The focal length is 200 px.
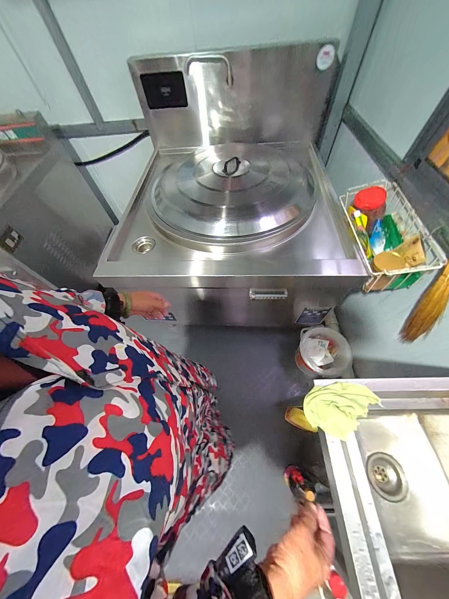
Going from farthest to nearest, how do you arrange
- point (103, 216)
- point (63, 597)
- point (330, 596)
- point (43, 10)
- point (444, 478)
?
1. point (103, 216)
2. point (43, 10)
3. point (330, 596)
4. point (444, 478)
5. point (63, 597)

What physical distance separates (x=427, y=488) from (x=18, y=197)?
89.63 inches

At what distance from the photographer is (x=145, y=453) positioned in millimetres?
191

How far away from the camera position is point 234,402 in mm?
1224

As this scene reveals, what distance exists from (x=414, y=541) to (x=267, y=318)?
85.4cm

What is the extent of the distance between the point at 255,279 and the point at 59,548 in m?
0.708

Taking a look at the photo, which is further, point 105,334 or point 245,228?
point 245,228

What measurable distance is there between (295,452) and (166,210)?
1.350m

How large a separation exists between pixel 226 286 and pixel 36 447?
27.44 inches

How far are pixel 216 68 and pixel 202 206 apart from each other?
77.2cm

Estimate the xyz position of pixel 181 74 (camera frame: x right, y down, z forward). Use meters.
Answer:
(-0.229, -1.206, 1.051)

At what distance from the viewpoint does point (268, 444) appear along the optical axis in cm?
104.9

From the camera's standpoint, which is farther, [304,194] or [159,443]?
[304,194]

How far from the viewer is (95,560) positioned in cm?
13.1

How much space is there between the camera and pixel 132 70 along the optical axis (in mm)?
1057

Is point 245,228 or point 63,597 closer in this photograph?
point 63,597

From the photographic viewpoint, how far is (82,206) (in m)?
1.400

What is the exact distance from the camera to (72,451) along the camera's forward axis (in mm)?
153

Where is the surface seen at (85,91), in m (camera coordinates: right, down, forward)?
(-0.867, -1.298, 1.222)

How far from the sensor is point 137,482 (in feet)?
0.566

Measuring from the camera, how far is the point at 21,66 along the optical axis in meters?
1.129

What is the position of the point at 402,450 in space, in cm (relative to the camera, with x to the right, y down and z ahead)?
(60.6, 51.5, 66.8)

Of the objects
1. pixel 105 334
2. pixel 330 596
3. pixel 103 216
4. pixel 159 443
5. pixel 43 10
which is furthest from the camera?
pixel 103 216
